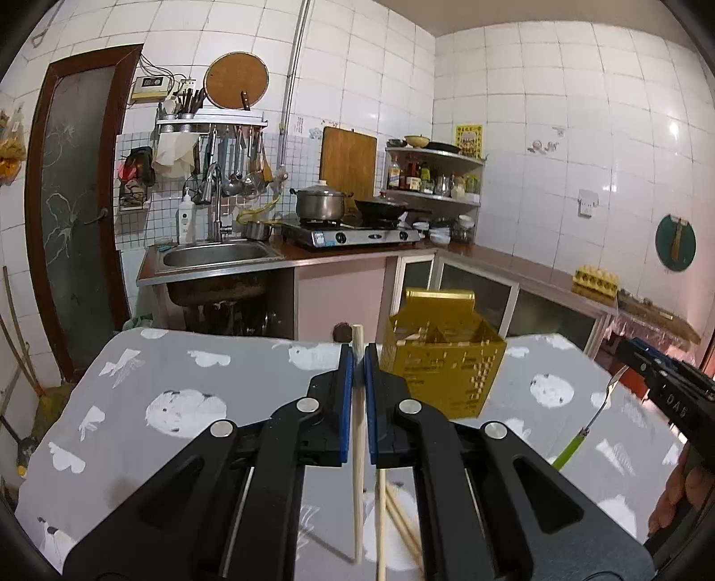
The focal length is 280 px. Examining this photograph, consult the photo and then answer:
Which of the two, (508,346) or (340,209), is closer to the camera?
(508,346)

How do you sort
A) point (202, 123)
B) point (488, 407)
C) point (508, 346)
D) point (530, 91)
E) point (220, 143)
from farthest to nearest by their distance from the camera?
point (530, 91), point (220, 143), point (202, 123), point (508, 346), point (488, 407)

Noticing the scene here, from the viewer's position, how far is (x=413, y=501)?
222 millimetres

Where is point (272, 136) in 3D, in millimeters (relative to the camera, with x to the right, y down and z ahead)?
(-476, -834, 1342)

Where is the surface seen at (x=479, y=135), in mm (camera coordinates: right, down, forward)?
(945, -1156, 1763)

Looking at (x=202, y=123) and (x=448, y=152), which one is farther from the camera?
(x=448, y=152)

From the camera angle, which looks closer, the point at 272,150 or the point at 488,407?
the point at 488,407

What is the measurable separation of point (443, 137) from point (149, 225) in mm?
2224

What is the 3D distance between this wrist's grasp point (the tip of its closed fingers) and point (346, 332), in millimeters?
1331

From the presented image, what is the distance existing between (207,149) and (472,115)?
1.91 meters

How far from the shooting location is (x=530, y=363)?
1.561 ft

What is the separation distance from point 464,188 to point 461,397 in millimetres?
1857

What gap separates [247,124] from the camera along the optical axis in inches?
46.05

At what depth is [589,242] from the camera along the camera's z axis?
4.201ft

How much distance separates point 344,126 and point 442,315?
5.405 feet

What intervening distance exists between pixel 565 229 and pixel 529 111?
0.88 meters

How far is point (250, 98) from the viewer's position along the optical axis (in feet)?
3.84

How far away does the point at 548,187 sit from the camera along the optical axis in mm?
1445

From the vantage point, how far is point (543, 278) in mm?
1207

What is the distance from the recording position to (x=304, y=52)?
1230 mm

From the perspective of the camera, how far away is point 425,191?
73.05 inches

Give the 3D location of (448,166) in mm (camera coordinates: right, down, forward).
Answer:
(697, -905, 1894)

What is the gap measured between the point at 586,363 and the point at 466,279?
1052 mm

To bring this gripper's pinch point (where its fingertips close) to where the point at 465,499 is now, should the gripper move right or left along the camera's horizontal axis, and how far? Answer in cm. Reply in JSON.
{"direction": "right", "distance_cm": 2.2}

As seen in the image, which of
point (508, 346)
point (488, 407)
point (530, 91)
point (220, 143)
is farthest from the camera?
point (530, 91)

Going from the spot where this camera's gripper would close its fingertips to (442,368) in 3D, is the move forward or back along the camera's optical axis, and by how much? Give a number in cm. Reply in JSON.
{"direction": "forward", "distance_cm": 18.2}

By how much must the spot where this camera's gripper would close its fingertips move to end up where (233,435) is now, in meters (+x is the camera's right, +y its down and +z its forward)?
(-0.032, 0.004, -0.072)
